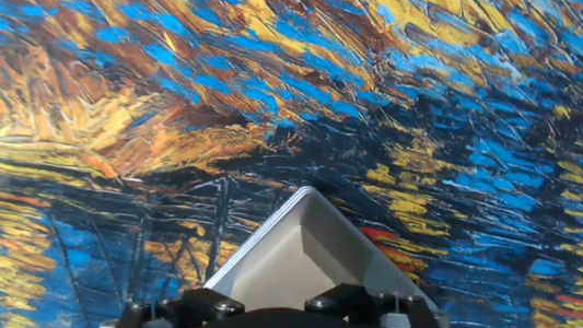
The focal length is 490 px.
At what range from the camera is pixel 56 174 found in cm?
32.8

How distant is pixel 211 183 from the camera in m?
0.33

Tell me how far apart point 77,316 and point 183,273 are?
7.9 cm

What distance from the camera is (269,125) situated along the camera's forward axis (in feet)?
1.08

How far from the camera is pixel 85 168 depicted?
0.33 metres

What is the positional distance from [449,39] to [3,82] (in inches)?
11.52

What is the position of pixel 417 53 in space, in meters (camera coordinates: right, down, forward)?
(0.083, -0.073, 0.326)

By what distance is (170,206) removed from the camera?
0.33 m

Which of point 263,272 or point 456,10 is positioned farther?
point 456,10

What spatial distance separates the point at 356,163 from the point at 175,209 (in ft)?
0.41

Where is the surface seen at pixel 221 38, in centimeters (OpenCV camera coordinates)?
(-4.6, -8.2, 32.0)

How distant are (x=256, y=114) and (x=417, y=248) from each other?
14.3 centimetres

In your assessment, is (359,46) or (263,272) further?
(359,46)

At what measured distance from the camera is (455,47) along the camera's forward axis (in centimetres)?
32.6

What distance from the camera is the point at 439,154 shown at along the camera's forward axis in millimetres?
334

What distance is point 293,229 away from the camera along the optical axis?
1.052 ft

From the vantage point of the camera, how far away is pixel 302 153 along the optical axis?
0.33 metres

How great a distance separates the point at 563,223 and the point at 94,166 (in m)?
0.32

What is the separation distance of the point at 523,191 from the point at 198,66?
0.763 ft

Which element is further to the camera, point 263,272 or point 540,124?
point 540,124

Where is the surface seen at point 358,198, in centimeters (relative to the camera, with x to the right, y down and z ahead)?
(4.5, 2.3, 33.7)
